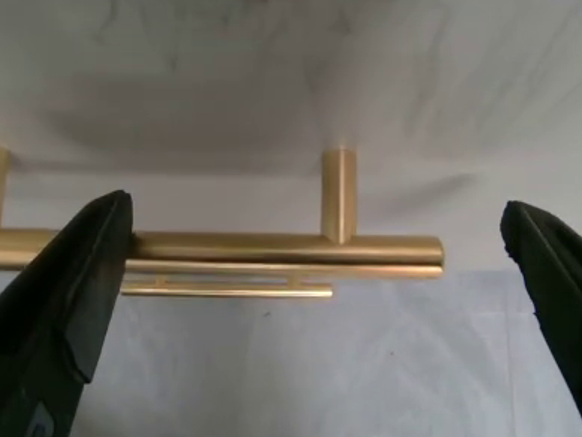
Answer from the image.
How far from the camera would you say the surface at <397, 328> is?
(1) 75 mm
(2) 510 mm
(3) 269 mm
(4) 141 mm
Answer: 2
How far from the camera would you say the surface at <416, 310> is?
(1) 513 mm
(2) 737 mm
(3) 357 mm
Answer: 1
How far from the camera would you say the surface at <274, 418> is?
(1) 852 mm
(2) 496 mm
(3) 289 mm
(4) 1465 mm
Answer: 2
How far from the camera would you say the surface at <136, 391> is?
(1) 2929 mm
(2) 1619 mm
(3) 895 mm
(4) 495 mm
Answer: 4
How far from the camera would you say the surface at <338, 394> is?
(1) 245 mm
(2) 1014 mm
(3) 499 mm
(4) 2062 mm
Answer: 3
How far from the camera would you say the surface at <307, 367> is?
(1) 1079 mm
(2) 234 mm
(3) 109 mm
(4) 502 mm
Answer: 4
